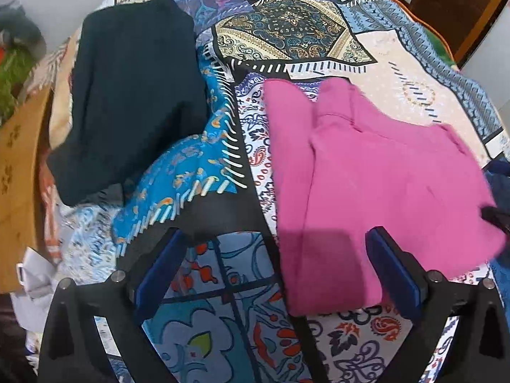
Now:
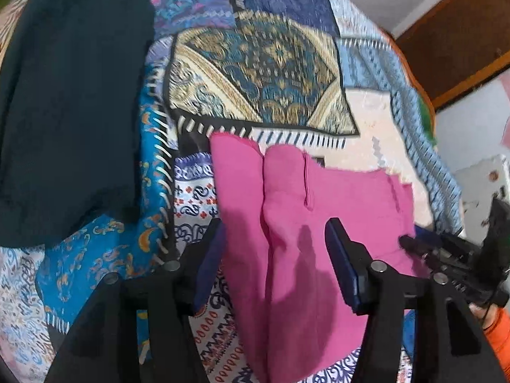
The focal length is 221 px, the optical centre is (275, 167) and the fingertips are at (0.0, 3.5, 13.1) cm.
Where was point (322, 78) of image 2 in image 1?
[332, 29]
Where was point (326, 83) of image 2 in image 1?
[337, 32]
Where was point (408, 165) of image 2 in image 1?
[429, 78]
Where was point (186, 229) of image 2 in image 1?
[249, 117]
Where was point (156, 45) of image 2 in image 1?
[201, 36]
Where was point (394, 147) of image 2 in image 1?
[411, 66]
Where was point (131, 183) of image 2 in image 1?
[202, 103]
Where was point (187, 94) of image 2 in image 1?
[232, 51]
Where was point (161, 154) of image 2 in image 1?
[223, 83]
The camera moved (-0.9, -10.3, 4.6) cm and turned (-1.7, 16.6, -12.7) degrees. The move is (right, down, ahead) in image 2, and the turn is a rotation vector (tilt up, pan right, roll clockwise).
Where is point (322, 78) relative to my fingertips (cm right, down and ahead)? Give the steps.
In image 1: (332, 29)
Lens distortion: too large to triangulate
Estimated depth ≈ 27.9 cm
Right of the camera ≈ 6.5 cm
Down from the camera ≈ -12.1 cm
Offset = (right, down, depth) - fingertips = (6.5, -12.1, 27.9) - (0.0, 3.5, 13.1) = (6.5, -15.6, 14.8) cm
If I closed now, would that point be between the fingertips? no
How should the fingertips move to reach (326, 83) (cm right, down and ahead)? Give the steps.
In image 1: (337, 32)
Lens distortion: too large to triangulate
Estimated depth ≈ 28.4 cm
Right of the camera ≈ 7.1 cm
Down from the camera ≈ -11.6 cm
Offset = (right, down, depth) - fingertips = (7.1, -11.6, 28.4) - (0.0, 3.5, 13.1) = (7.1, -15.1, 15.3) cm
If I closed now, would that point be between the fingertips? no
